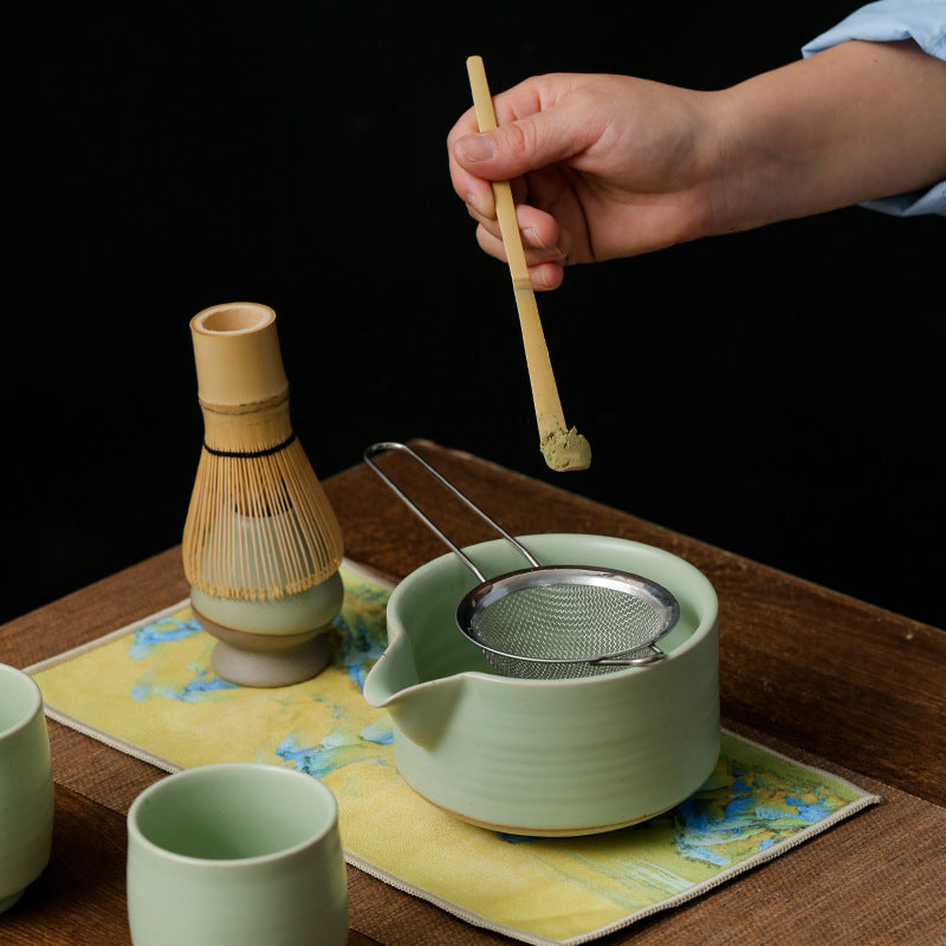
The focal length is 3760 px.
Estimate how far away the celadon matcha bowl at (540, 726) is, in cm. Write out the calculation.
Endpoints: (363, 684), (719, 684)
Actual size ≈ 12.0 cm
Apparent size = 719 - 363 = 356 px
Distance from the camera = focal length * actual size / apparent size = 3760 * 12.0 / 356 = 126.7 cm
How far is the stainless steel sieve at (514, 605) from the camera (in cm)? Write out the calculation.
Endpoints: (363, 458), (673, 629)
Actual size ≈ 12.4 cm
Apparent size = sqrt((673 - 363)^2 + (629 - 458)^2) = 354 px
Distance from the camera = focal length * actual size / apparent size = 3760 * 12.4 / 354 = 131.7 cm
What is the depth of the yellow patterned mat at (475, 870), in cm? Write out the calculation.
Endpoints: (34, 668), (874, 801)
Actual size ≈ 29.5 cm
Apparent size = sqrt((874 - 34)^2 + (801 - 668)^2) = 850 px
Distance from the camera = focal length * actual size / apparent size = 3760 * 29.5 / 850 = 130.5 cm
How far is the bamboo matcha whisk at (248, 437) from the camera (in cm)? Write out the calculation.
Endpoints: (263, 305), (261, 602)
Actual size ≈ 10.7 cm
Apparent size = sqrt((263 - 261)^2 + (602 - 305)^2) = 297 px
Distance from the camera = focal length * actual size / apparent size = 3760 * 10.7 / 297 = 135.5 cm
